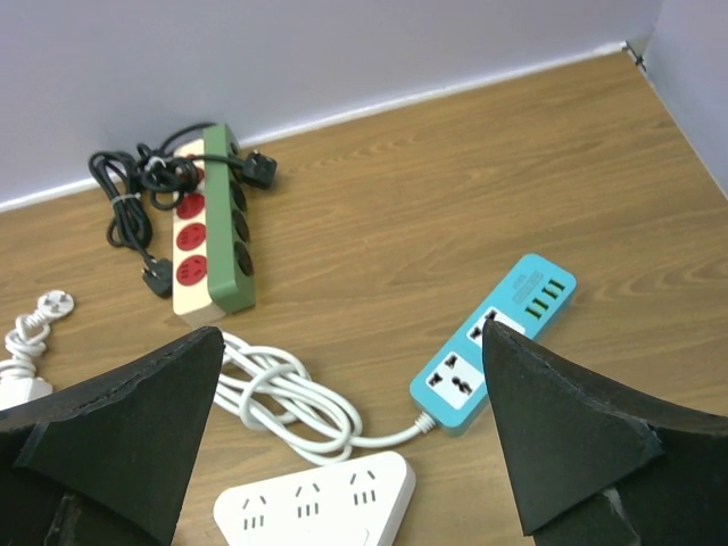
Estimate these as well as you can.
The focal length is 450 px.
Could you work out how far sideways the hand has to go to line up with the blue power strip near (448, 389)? 6.7 centimeters to the right
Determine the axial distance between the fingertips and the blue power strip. ~6.9 centimeters
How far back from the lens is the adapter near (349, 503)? ~30.7 centimeters
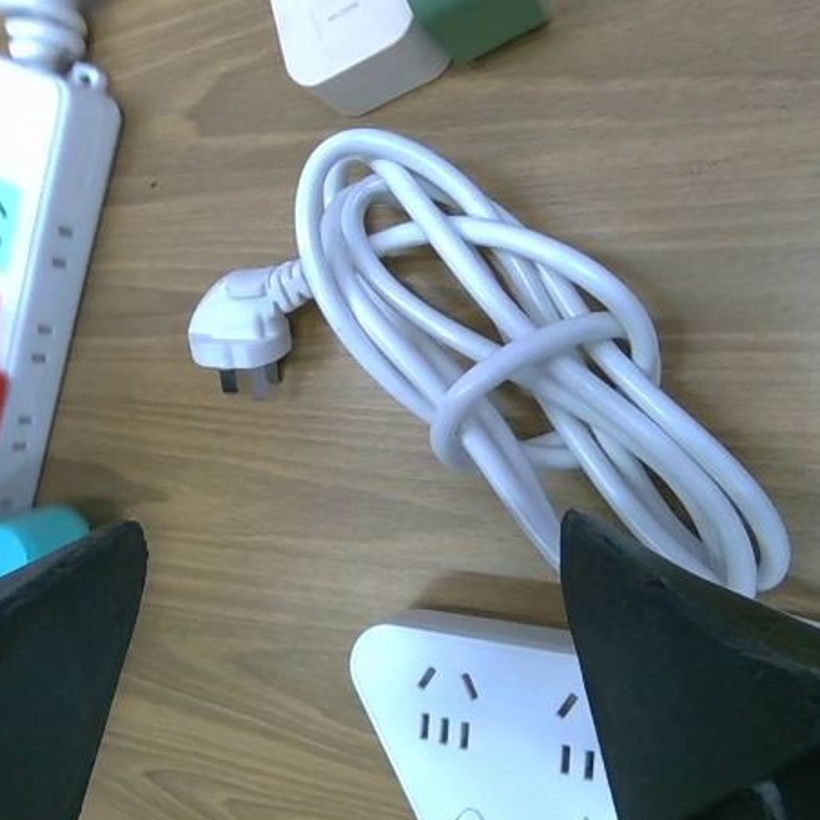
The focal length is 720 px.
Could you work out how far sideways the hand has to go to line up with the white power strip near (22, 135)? 12.8 centimeters to the left
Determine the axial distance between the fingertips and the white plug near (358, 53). ~13.8 centimeters
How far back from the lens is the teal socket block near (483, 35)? ~20.1 centimeters
